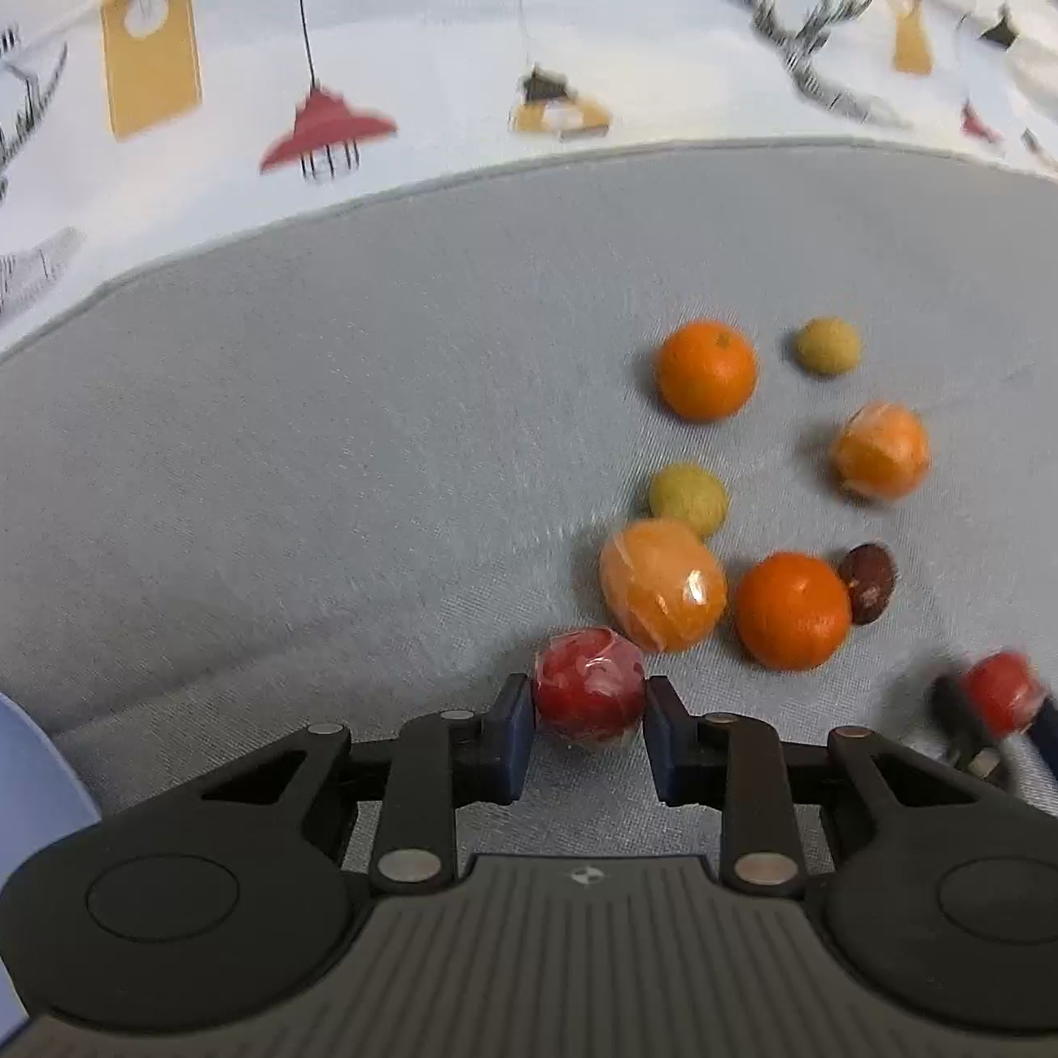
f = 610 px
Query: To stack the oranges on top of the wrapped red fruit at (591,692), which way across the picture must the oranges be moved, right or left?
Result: left
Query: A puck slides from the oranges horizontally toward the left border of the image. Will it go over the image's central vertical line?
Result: yes
